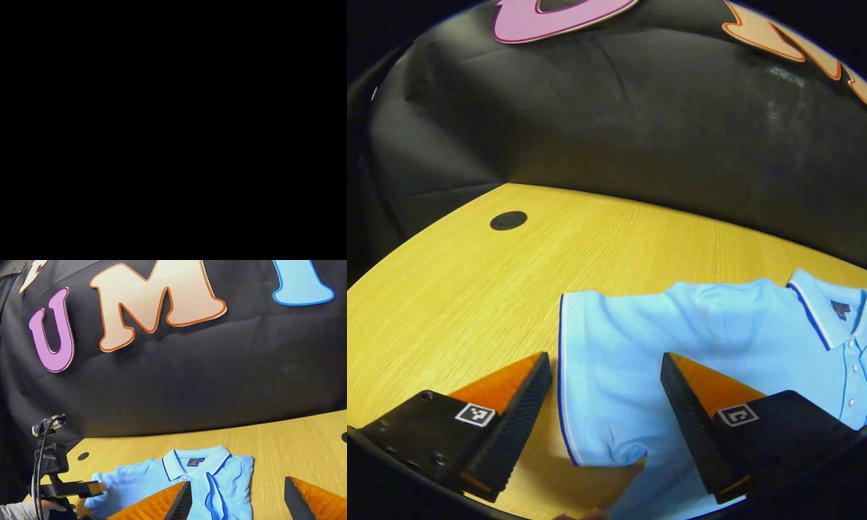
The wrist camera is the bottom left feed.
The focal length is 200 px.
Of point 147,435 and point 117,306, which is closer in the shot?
point 117,306

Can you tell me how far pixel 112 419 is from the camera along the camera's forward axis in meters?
0.625

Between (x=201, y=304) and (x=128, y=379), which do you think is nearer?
(x=201, y=304)

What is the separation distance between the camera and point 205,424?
53.7 centimetres

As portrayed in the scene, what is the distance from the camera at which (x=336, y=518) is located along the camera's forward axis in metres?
0.047

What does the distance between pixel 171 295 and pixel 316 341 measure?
0.388 m

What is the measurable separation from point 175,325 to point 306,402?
1.379ft

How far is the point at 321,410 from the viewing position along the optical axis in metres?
0.414

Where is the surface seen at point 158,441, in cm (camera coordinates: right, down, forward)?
(-5.1, 17.7, 56.4)

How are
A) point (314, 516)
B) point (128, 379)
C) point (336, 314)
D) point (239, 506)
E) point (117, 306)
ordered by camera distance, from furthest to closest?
point (128, 379), point (117, 306), point (336, 314), point (239, 506), point (314, 516)

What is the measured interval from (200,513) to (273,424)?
33.4 centimetres

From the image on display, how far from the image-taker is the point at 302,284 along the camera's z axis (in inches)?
12.48

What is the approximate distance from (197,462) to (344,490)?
32.4 centimetres

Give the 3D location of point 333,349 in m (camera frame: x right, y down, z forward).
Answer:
(0.393, -0.132, 0.346)

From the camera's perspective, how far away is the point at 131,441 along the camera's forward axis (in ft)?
2.026

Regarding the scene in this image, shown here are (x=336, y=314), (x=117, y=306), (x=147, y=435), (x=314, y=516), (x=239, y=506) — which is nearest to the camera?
(x=314, y=516)

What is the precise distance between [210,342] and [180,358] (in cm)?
8.8

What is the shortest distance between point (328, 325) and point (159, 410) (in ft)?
1.771

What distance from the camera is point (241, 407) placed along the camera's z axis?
0.481 metres

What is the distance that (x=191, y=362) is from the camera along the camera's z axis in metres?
0.473

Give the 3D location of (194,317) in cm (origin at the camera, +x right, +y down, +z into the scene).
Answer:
(4.0, -19.9, 43.1)

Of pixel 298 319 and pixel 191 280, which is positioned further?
pixel 191 280

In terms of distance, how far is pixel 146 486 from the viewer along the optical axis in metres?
0.372
